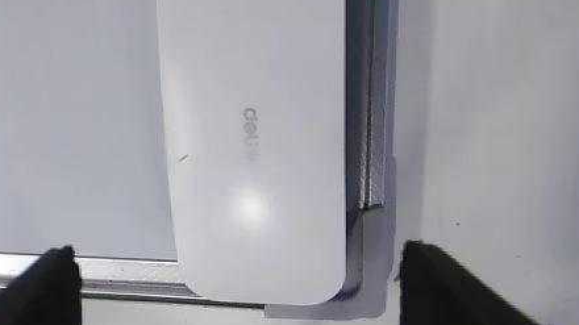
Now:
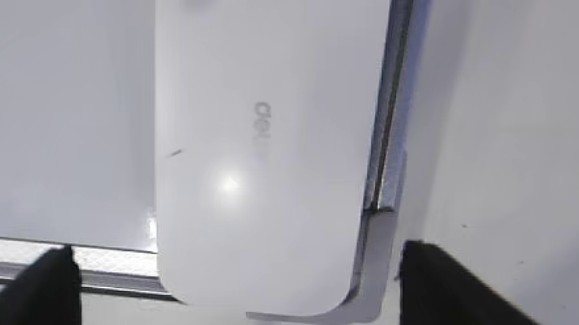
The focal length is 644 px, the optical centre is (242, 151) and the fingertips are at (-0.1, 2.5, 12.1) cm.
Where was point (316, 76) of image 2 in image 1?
[290, 83]
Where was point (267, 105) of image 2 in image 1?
[253, 110]
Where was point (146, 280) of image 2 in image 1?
[175, 287]
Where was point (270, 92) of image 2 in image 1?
[254, 100]
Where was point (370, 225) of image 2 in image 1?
[363, 222]
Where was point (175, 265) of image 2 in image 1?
[193, 265]
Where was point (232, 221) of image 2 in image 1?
[236, 220]
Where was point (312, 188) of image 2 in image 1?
[299, 180]
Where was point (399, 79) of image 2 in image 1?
[371, 90]
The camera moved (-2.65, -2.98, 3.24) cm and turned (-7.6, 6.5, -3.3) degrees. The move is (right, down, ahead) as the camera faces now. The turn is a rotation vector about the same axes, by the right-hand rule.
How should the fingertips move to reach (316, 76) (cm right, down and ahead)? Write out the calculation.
Match in image 1: (290, 83)
Lens distortion: small
With the camera's turn undone = (290, 83) rotated by (7.6, -6.5, 3.3) degrees = (223, -4)
Shift in x = 223 − 316 = -93 px
Pixels from centre = 223 − 242 = -19 px
Depth = (focal length × move right − pixels from centre × move ahead) ÷ shift = (644 × (-2.65) − (-19) × 3.24) ÷ (-93) = (-1706.6 − (-61.56)) ÷ (-93) = -1645.04 ÷ (-93) = 17.7 cm
Right of the camera = (x − centre x) × depth ÷ focal length = (316 − 242) × 17.7 ÷ 644 = 2.0 cm
Down from the camera = (y − centre y) × depth ÷ focal length = (76 − 151) × 17.7 ÷ 644 = -2.1 cm
Offset = (right, down, depth) − fingertips = (2.0, -2.1, 17.7) − (-0.1, 2.5, 12.1) = (2.1, -4.6, 5.6) cm
If I closed now, would that point be between the fingertips? no
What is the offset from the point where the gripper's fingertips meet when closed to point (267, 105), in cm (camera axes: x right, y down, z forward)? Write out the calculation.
Match in image 1: (253, 110)
Lens distortion: small
With the camera's turn undone = (253, 110) rotated by (7.6, -6.5, 3.3) degrees = (184, 21)
Shift in y = 21 − 105 = -84 px
Pixels from centre = 21 − 151 = -130 px
Depth = (focal length × move down − pixels from centre × move ahead) ÷ shift = (644 × (-2.98) − (-130) × 3.24) ÷ (-84) = (-1919.12 − (-421.2)) ÷ (-84) = -1497.92 ÷ (-84) = 17.8 cm
Right of the camera = (x − centre x) × depth ÷ focal length = (267 − 242) × 17.8 ÷ 644 = 0.7 cm
Down from the camera = (y − centre y) × depth ÷ focal length = (105 − 151) × 17.8 ÷ 644 = -1.3 cm
Offset = (right, down, depth) − fingertips = (0.7, -1.3, 17.8) − (-0.1, 2.5, 12.1) = (0.8, -3.8, 5.7) cm
If I closed now, would that point be between the fingertips? no
